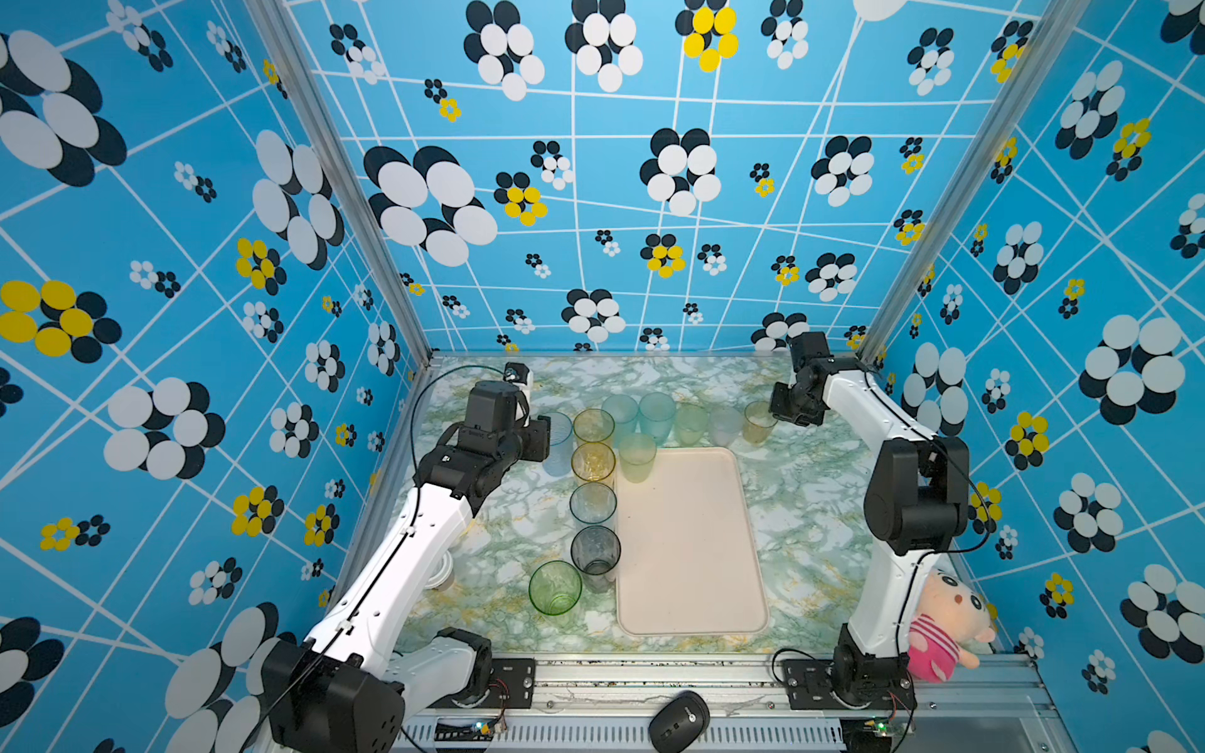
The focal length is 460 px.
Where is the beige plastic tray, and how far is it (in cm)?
(670, 560), 87.9 cm
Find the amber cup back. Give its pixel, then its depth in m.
(601, 426), 0.974 m
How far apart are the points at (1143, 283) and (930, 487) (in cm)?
40.5
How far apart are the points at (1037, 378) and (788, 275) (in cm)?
50.3
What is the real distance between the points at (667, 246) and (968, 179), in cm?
57.9
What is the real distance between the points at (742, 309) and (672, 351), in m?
0.22
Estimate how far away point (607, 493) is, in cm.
83.7
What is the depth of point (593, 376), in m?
1.18
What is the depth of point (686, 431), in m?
1.04
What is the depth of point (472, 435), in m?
0.58
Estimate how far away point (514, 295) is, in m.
1.14
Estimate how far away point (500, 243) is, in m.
1.02
